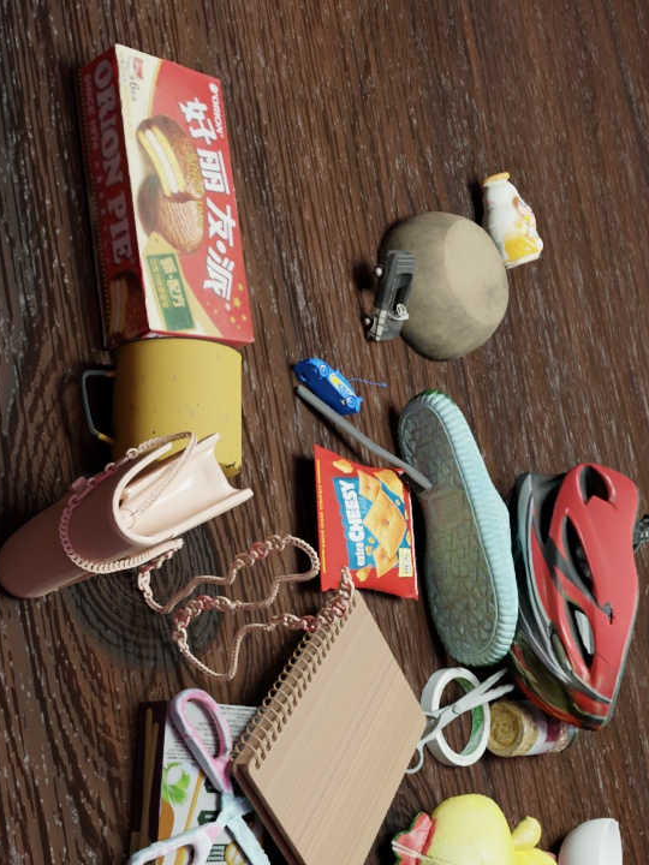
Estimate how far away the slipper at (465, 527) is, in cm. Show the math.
Opposite edges: (438, 391), (487, 666)
True size across the view ≈ 27.6 cm
Apparent size = sqrt((487 - 438)^2 + (666 - 391)^2) = 279 px
Focal length ≈ 1100 px
Depth = focal length * true size / apparent size = 1100 * 27.6 / 279 = 108.8 cm
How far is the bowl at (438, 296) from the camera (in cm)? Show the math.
Opposite edges: (445, 212), (445, 361)
True size across the view ≈ 16.0 cm
Apparent size = 361 - 212 = 149 px
Depth = focal length * true size / apparent size = 1100 * 16.0 / 149 = 118.1 cm
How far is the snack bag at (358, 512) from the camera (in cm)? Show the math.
Opposite edges: (318, 445), (325, 590)
True size across the view ≈ 13.5 cm
Apparent size = sqrt((325 - 318)^2 + (590 - 445)^2) = 145 px
Depth = focal length * true size / apparent size = 1100 * 13.5 / 145 = 102.4 cm
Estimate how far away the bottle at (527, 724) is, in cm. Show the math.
Opposite edges: (490, 727), (577, 732)
True size across the view ≈ 9.1 cm
Apparent size = sqrt((577 - 490)^2 + (732 - 727)^2) = 87 px
Depth = focal length * true size / apparent size = 1100 * 9.1 / 87 = 115.1 cm
